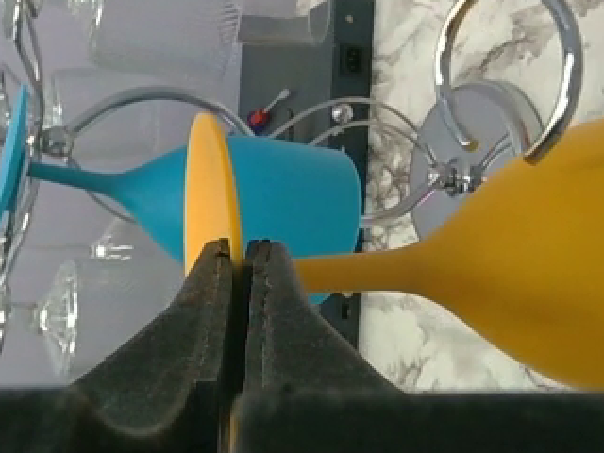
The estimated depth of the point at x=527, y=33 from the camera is 514 millimetres.
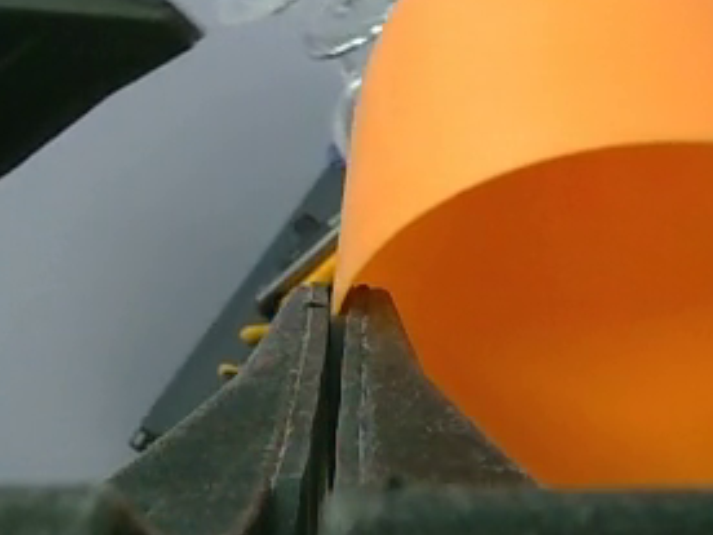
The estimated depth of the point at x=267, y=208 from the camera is 1033 millimetres.
